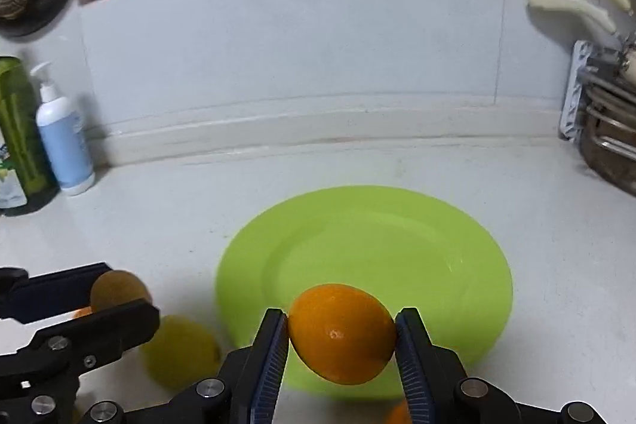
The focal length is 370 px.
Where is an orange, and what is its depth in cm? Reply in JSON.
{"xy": [340, 329], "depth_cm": 10.7}
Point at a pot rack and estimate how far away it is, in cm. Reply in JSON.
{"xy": [592, 63], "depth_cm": 42.0}
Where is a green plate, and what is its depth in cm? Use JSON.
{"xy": [403, 246], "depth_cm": 30.8}
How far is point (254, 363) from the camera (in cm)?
8.8
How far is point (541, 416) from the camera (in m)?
0.068
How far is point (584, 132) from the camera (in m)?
0.448
